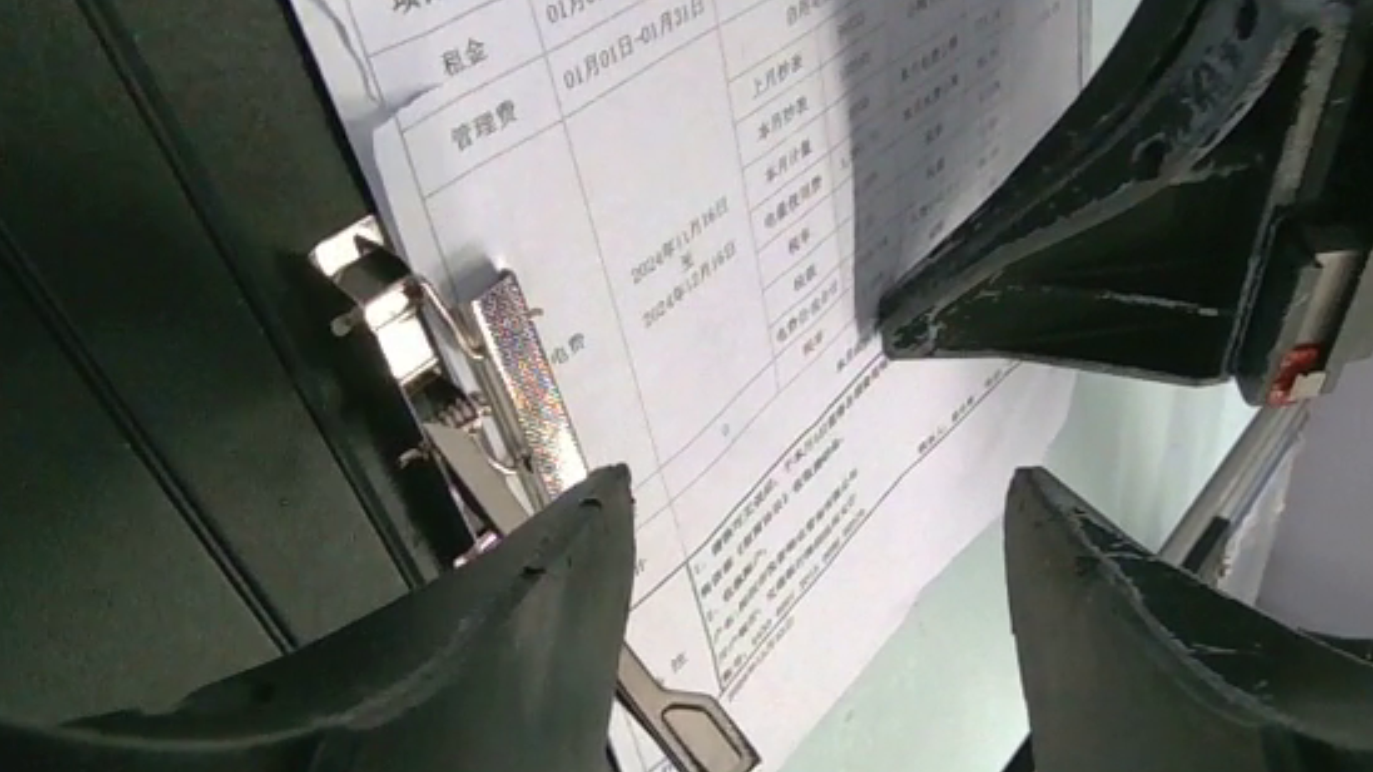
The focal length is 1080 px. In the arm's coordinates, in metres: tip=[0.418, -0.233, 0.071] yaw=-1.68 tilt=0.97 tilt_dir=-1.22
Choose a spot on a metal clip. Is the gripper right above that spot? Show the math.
Metal clip: pixel (489, 412)
Spot straight below the gripper: (554, 372)
Gap right in the picture ≈ -0.014 m
Gap up in the picture ≈ -0.001 m
Picture right, in the arm's axes = (cos(yaw), sin(yaw)) = (cos(-1.68), sin(-1.68)) = (-0.109, -0.994)
Picture up, in the arm's axes = (-sin(yaw), cos(yaw)) = (0.994, -0.109)
Move = gap right × picture right + gap up × picture up = -0.014 × (-0.109, -0.994) + (-0.001) × (0.994, -0.109) = (0.001, 0.014) m
New position = tip + move = (0.418, -0.233) + (0.001, 0.014) = (0.419, -0.219) m
Distance to move = √(0.001² + 0.014²) = 0.014 m
Lined up (within 0.02 m)? 0.014 < 0.02, so yes
